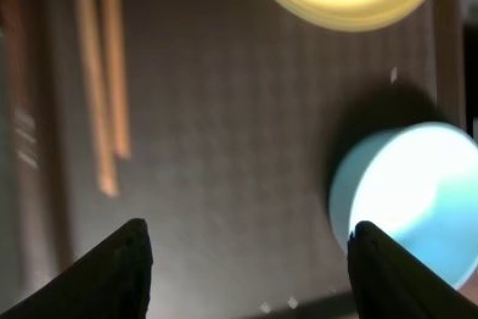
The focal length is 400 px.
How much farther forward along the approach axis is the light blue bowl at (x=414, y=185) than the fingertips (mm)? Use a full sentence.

The along-axis distance from the fingertips to the light blue bowl at (x=414, y=185) works out to 175 millimetres.

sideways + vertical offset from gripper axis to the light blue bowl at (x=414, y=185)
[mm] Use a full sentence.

In the gripper's own frame, pointing the fingers straight at the light blue bowl at (x=414, y=185) calls for a shift of 127 millimetres right and 122 millimetres down.

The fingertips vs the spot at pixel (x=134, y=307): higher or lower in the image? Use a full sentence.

In the image, the fingertips appear higher than the spot at pixel (x=134, y=307).

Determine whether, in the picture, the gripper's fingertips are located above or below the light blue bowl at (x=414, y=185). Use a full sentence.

In the picture, the gripper's fingertips are below the light blue bowl at (x=414, y=185).

